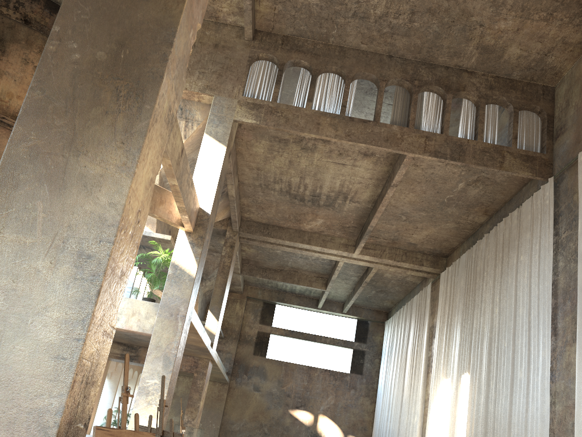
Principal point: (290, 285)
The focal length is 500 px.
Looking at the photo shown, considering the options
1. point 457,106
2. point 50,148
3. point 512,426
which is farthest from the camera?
point 457,106

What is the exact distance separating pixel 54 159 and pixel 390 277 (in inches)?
774

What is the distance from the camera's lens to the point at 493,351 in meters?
13.4

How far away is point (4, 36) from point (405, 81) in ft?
31.4

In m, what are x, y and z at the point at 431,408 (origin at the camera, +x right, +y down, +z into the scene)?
(4.90, 4.27, 17.49)

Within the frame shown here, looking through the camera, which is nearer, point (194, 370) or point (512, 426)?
point (512, 426)

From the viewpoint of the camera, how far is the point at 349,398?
27.1 metres

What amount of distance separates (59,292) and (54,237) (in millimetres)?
460

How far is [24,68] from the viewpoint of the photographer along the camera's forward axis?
6.34 metres

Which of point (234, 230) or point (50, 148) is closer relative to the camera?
point (50, 148)

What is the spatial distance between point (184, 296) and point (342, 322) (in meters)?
47.1

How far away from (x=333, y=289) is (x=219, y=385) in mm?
7904

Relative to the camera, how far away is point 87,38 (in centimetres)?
448

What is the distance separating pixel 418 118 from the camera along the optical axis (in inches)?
511

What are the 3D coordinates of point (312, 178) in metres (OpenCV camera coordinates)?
(0.68, -3.31, 15.44)

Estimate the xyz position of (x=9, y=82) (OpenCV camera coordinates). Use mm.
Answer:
(-3555, -2569, 6318)

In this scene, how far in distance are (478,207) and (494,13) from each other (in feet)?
18.5

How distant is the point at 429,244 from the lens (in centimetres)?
1858

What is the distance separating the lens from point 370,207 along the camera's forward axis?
54.3 ft

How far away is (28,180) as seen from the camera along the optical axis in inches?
160

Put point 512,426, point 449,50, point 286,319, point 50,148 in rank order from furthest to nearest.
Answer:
point 286,319
point 449,50
point 512,426
point 50,148

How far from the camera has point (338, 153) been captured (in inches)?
545

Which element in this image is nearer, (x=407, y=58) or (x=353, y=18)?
(x=353, y=18)
